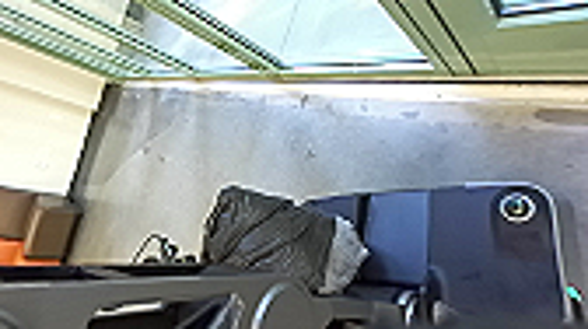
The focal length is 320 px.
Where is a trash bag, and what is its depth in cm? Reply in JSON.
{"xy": [267, 236], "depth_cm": 68.2}
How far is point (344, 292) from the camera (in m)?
0.71
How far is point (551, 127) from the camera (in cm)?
79.5
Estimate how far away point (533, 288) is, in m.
0.57
